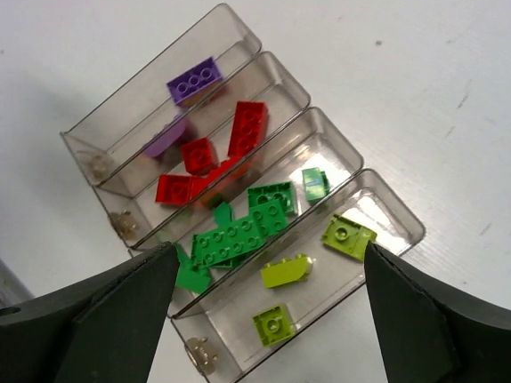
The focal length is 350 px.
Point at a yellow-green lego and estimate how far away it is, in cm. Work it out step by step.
Location: (289, 271)
Edges: (261, 277), (311, 264)
Size in the image = √((311 − 261)² + (277 − 264)²) = 52 px
Physical size ≈ 5.0 cm
Distance = focal length × physical size / size in the image = 350 × 5.0 / 52 = 33.7 cm
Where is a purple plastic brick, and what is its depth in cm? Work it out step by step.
Location: (198, 80)
Edges: (173, 98), (218, 70)
Size in the image = √((218 − 173)² + (98 − 70)²) = 53 px
Physical size ≈ 6.2 cm
Distance = focal length × physical size / size in the image = 350 × 6.2 / 53 = 40.9 cm
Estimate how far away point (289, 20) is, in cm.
41.3
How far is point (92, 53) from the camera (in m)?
0.466
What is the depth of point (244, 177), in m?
0.361
